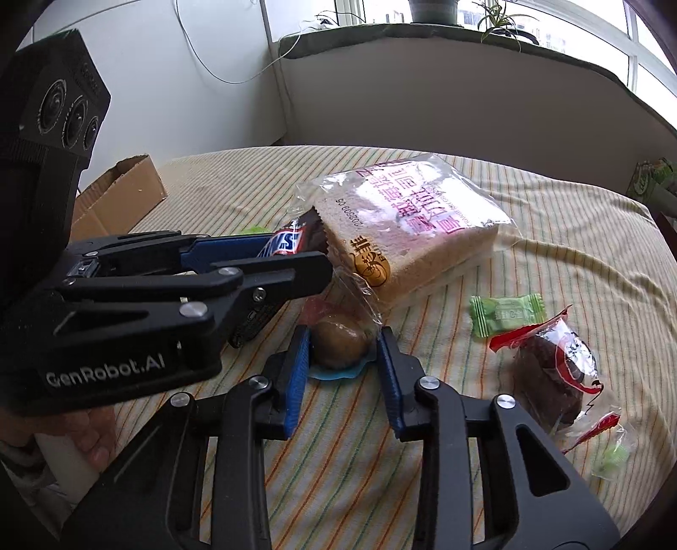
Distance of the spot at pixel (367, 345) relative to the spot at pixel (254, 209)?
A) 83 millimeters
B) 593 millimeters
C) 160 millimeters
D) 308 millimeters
C)
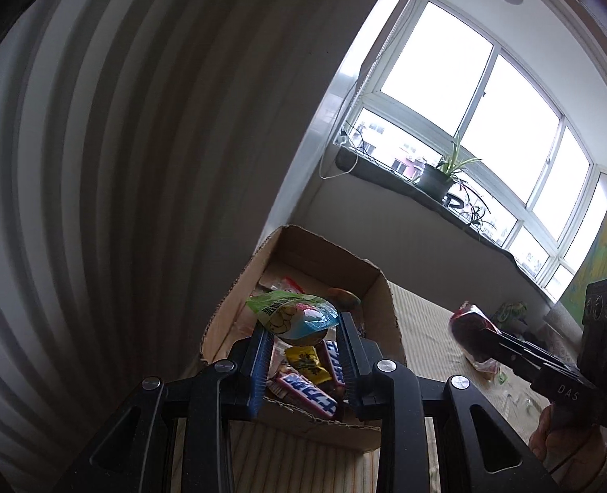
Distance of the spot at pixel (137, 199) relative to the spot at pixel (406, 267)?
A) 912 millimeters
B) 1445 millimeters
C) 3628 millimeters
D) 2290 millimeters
A)
